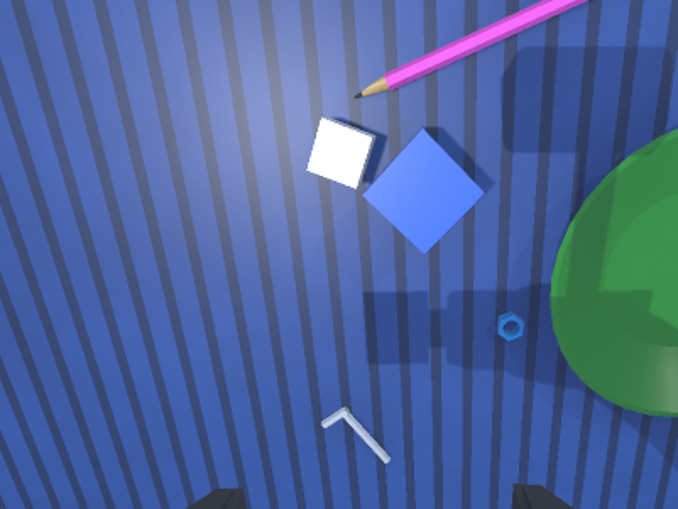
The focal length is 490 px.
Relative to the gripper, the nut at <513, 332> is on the right.
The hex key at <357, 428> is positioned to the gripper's left.
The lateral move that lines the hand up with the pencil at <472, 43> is 0.03 metres right.
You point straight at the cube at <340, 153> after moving 0.02 metres left and 0.08 metres up.
